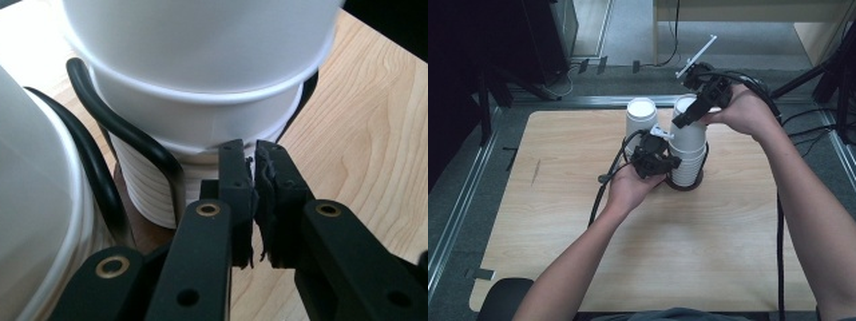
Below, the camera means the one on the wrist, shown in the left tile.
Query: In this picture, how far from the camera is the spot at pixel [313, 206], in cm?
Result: ~7.3 cm
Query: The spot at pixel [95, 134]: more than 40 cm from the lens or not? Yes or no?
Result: no
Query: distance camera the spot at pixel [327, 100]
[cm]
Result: ~29.2 cm
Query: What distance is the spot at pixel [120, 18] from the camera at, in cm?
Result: ~7.2 cm
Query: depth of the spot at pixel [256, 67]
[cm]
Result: ~8.0 cm
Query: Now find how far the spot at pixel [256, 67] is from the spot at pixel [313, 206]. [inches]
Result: ~1.6 in
